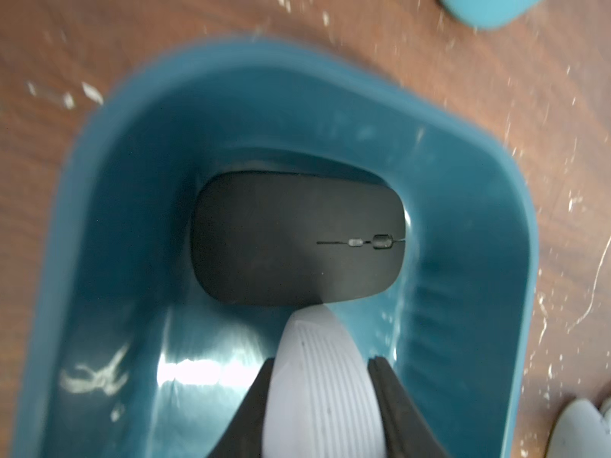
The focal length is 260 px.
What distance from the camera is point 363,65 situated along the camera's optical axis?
0.472ft

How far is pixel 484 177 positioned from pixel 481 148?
15 mm

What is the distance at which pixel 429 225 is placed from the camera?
0.139 m

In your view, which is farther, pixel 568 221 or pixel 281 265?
pixel 568 221

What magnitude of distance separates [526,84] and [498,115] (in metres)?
0.043

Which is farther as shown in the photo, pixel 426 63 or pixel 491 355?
pixel 426 63

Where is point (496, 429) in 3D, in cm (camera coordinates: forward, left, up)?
(10.9, -8.4, -8.2)

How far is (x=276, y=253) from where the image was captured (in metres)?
0.108

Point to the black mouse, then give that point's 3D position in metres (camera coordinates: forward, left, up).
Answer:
[287, 237], at (0.108, 0.007, -0.003)

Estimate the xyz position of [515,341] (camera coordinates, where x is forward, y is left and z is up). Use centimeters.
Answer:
(10.6, -9.1, -4.6)

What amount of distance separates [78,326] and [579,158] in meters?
0.358

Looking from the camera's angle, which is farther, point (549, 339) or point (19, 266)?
point (549, 339)

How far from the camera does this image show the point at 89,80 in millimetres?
105

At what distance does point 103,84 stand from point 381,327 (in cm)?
17.3

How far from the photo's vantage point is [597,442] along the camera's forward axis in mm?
220

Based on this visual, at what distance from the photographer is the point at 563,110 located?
0.692ft

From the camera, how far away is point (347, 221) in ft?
0.381

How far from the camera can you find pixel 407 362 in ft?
0.494
